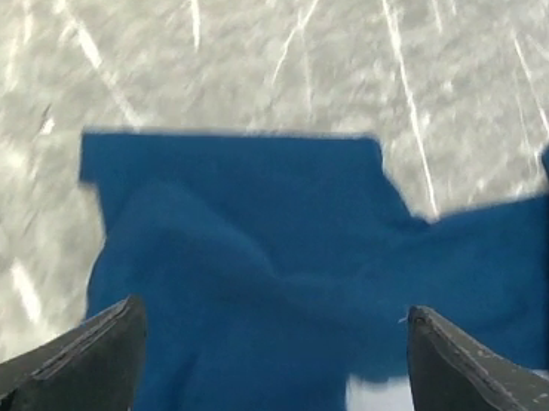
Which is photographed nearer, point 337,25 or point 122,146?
point 122,146

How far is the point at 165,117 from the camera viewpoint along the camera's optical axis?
0.36 meters

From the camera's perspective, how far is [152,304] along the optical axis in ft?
1.00

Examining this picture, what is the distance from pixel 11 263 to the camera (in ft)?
1.01

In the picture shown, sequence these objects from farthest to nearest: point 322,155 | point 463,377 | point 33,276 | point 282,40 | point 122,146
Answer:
point 282,40 > point 322,155 > point 122,146 > point 33,276 > point 463,377

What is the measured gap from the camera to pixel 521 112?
17.43 inches

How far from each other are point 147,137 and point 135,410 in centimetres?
15.6

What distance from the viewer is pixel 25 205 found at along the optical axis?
32.1 centimetres

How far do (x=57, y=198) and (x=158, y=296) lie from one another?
81 millimetres

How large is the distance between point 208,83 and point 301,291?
0.15 metres

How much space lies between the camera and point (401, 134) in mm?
405

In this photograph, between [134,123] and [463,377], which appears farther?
[134,123]

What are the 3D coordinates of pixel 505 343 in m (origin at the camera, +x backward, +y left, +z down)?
(-0.357, -0.147, 0.088)

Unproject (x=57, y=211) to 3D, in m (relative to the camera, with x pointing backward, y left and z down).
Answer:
(-0.324, 0.119, 0.004)

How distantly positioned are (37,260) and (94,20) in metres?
0.16

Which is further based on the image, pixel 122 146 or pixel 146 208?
pixel 122 146

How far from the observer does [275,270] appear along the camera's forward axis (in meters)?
0.32

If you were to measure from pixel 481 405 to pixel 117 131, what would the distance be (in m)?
0.30

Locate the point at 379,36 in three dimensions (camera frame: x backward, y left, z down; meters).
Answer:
(-0.432, -0.077, -0.123)

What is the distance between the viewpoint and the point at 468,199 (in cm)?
40.0

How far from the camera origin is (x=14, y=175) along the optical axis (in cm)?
32.6

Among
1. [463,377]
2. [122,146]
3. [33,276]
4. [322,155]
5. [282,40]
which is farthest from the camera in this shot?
[282,40]

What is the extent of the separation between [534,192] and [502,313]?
104mm
